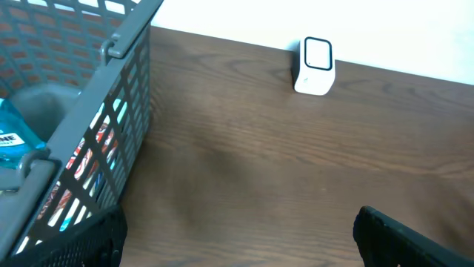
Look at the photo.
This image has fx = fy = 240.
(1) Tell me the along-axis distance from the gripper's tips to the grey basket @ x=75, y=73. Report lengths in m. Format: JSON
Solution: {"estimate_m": 0.339}
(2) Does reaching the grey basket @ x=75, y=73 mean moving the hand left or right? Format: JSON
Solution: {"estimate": "left"}
